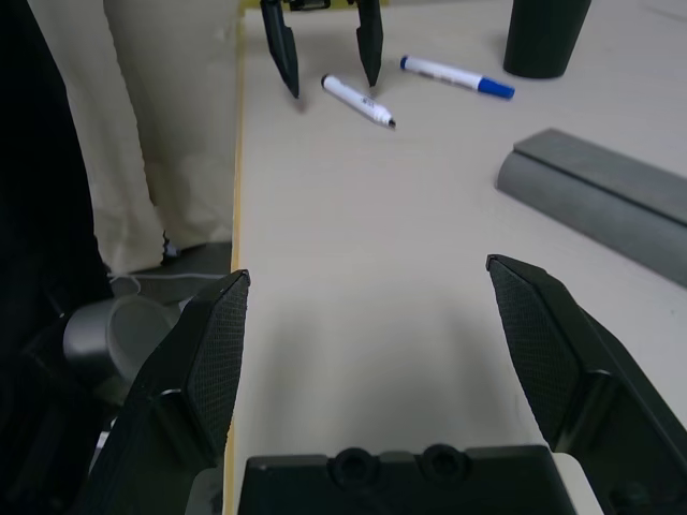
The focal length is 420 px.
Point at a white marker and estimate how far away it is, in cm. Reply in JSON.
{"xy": [361, 102], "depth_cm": 36.0}
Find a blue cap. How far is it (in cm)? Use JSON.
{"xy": [487, 86], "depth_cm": 38.1}
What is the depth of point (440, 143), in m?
0.33
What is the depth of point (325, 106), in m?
0.37
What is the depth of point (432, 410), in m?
0.17
